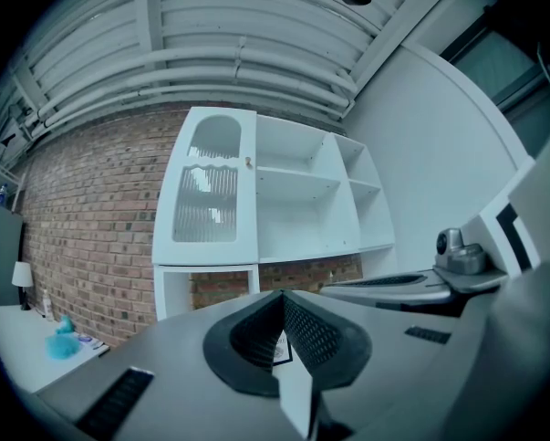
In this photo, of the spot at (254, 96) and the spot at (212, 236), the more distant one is the spot at (254, 96).
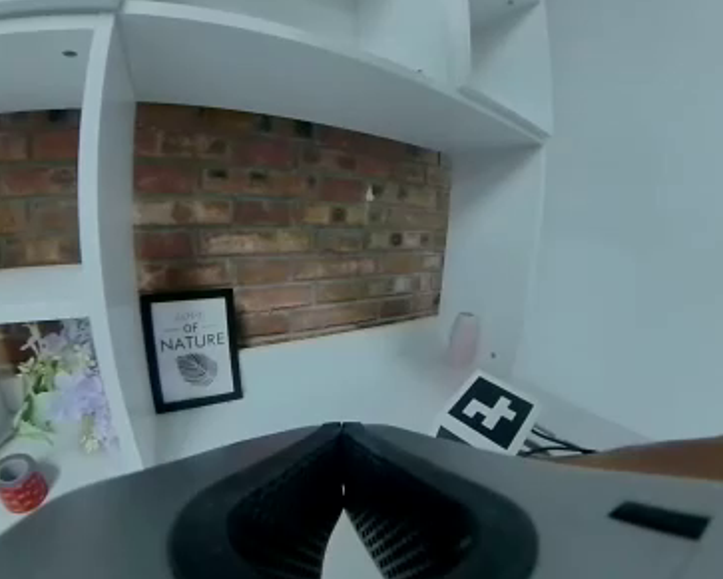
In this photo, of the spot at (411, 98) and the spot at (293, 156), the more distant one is the spot at (293, 156).
